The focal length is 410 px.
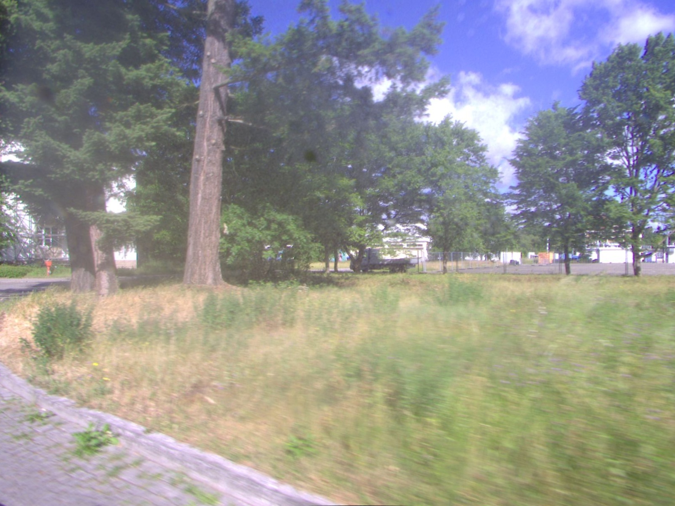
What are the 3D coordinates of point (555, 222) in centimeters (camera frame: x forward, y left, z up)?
(2299, -1241, 167)

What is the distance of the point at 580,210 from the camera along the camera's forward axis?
1918 centimetres

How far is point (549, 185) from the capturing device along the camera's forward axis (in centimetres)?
2110

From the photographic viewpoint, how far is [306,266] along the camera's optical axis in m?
21.9

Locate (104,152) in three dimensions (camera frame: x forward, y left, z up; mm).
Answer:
(9576, 5188, 2148)

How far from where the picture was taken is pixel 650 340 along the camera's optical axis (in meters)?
4.68

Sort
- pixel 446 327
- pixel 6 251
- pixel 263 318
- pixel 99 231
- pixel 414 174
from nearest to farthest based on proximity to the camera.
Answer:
pixel 446 327 → pixel 263 318 → pixel 99 231 → pixel 414 174 → pixel 6 251

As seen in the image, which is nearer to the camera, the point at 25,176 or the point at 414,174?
the point at 25,176

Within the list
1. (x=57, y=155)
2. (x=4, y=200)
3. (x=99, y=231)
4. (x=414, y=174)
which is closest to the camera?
(x=57, y=155)

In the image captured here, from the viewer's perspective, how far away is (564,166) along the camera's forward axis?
19.9 metres

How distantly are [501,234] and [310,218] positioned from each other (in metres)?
13.4

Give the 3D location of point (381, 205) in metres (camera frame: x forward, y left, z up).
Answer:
(28.26, -3.06, 3.10)

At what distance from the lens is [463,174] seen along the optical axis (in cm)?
2768

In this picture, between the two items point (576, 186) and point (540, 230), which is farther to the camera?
point (540, 230)

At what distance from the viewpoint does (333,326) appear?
6759 millimetres

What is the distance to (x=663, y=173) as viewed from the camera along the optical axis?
1960 centimetres

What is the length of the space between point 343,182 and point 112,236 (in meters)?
14.0

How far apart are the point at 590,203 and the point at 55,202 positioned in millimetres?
21420

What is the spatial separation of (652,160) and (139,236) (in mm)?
24034

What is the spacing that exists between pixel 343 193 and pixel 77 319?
62.6 ft

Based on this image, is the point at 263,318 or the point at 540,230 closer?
the point at 263,318

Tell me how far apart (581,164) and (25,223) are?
38.1 metres

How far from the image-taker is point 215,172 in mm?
12387
